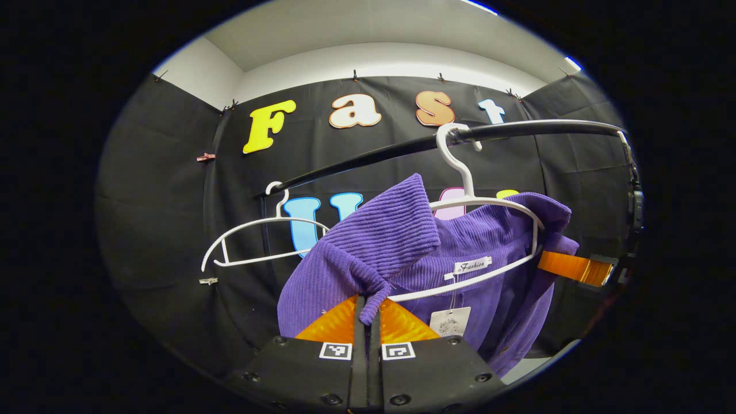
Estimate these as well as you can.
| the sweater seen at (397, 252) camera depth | 12 centimetres |
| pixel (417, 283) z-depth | 16 centimetres |
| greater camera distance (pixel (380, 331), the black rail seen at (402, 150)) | The black rail seen at (402, 150) |
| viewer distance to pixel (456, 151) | 70 centimetres |
